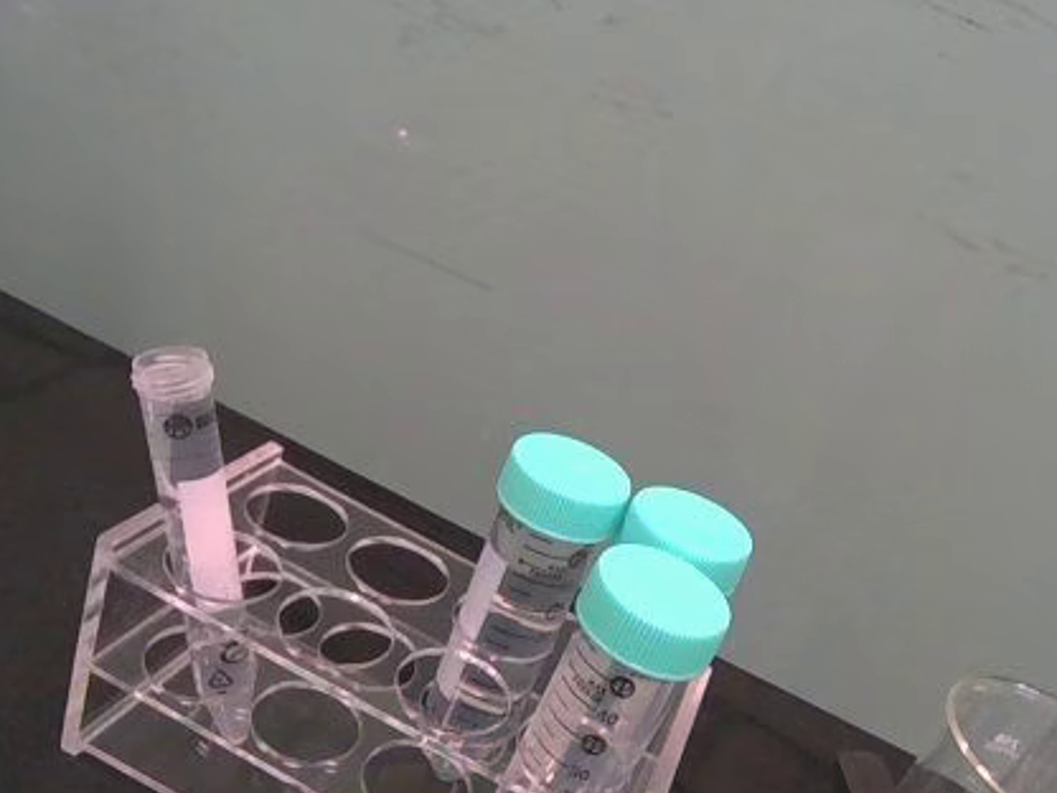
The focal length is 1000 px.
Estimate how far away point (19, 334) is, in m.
0.460
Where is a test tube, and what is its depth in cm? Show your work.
Pixel: (189, 504)
Endpoints: (168, 549), (234, 539)
Span in the image = √((234 - 168)² + (549 - 539)²) = 67 px
Real span ≈ 1.6 cm
Distance from the camera = focal length × real span / span in the image = 1000 × 1.6 / 67 = 23.9 cm
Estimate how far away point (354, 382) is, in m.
0.852
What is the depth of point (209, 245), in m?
0.842
